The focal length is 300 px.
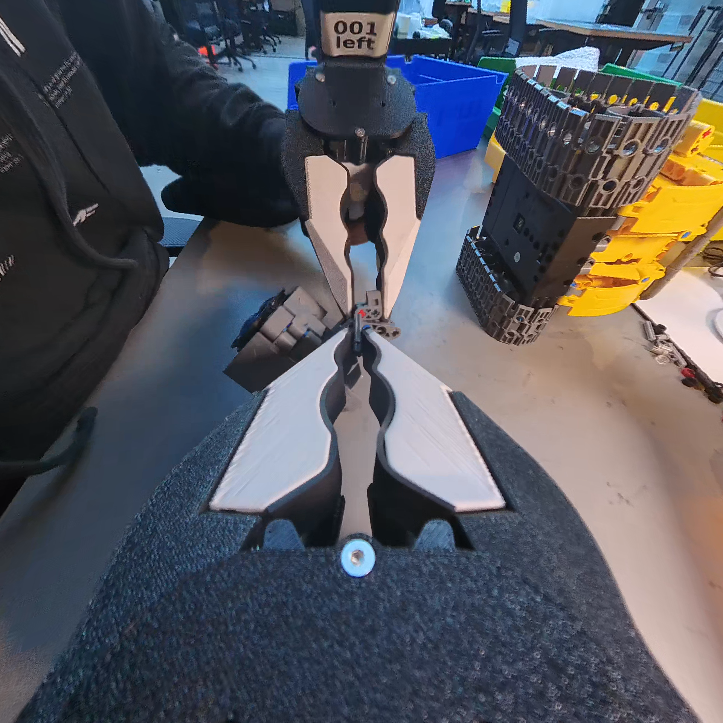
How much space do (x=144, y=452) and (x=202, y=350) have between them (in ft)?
0.266

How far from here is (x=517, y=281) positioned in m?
0.232

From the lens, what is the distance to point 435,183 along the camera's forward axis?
0.454 meters

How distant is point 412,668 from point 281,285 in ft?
0.925

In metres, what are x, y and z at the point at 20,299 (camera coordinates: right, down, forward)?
(-0.185, -0.034, 0.165)

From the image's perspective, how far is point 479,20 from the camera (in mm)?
3276

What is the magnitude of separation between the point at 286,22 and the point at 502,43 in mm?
3869

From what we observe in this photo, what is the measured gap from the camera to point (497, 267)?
26.5 cm

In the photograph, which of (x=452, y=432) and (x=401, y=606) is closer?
(x=401, y=606)

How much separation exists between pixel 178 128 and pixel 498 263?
33.2 cm

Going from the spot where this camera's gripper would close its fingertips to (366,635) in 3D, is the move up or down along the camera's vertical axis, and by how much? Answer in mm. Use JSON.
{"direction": "down", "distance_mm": 53}

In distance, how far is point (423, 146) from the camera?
190 millimetres

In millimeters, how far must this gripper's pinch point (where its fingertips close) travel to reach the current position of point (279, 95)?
4752

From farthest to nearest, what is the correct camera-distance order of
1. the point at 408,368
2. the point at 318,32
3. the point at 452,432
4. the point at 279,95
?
the point at 279,95, the point at 318,32, the point at 408,368, the point at 452,432

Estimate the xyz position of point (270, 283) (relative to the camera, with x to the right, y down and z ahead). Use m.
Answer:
(-0.085, -0.074, 0.286)

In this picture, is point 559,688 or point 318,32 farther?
point 318,32

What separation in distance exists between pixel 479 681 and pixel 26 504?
0.227m

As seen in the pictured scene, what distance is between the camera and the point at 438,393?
0.095 metres

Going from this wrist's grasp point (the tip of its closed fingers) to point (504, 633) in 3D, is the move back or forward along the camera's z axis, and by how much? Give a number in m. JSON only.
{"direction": "back", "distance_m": 0.109}

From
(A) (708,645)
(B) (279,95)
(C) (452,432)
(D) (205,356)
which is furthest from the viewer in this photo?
(B) (279,95)

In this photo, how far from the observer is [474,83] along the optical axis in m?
0.454

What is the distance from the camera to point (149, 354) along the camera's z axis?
0.226 m

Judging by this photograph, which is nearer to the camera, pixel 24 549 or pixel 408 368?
pixel 408 368

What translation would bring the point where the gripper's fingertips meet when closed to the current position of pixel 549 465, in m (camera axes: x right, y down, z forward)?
(0.115, 0.078, 0.032)

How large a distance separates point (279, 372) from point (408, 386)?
84mm

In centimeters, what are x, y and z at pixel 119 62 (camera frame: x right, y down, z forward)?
(-20.6, -25.4, 25.8)

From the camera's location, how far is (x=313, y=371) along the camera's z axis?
0.104 meters
